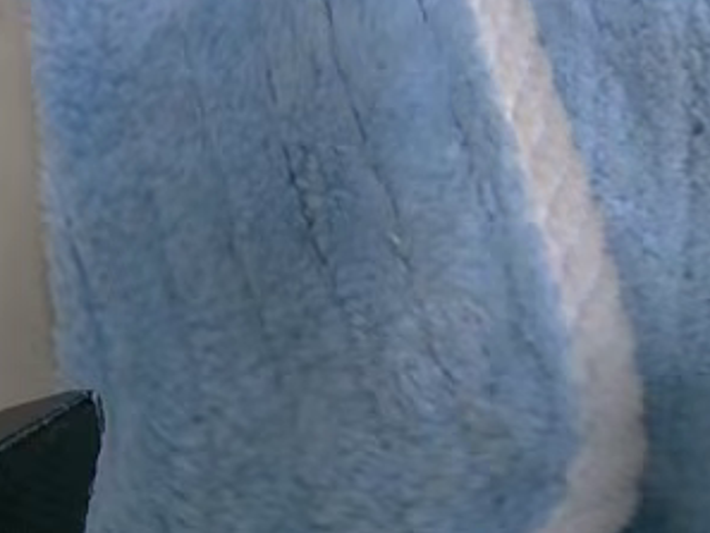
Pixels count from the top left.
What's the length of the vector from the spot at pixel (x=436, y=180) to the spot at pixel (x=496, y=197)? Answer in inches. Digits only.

0.3

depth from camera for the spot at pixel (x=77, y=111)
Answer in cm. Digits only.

13.6

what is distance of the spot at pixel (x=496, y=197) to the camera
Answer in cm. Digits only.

11.2

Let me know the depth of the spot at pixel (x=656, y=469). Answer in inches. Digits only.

4.1

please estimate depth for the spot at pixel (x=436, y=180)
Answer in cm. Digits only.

11.5

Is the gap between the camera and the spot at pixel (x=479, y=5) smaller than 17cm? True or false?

true

